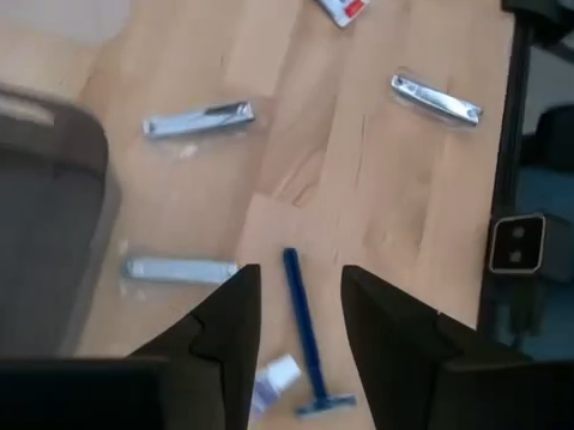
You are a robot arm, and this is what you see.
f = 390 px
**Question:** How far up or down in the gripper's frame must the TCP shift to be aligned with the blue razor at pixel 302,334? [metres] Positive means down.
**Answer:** 0.117

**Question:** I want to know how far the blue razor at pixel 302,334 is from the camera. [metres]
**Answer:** 0.276

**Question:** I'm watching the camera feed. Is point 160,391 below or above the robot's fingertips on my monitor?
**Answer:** below

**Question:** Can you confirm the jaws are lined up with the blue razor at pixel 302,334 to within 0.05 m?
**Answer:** no

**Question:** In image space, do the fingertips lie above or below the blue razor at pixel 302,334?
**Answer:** above

